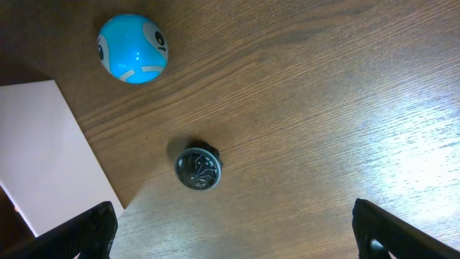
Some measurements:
**Taking the camera as the origin, where is the black disc? Express it as x, y, z in inches along x right, y down, z forward.**
(-1.2, 1.6, 9.9)

**Where in 3D space is the blue ball, relative to the camera? Use the camera axes x right, y down, z forward and give the answer in inches.**
(-3.1, -2.8, 7.5)

